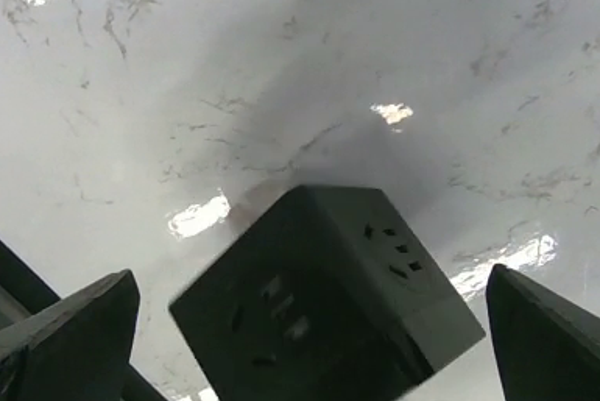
- Robot, how far are your fingertips from the black plug block located at column 326, row 314? Reply in plain English.
- The separation between the fingertips and the black plug block located at column 326, row 314 measures 0.011 m.
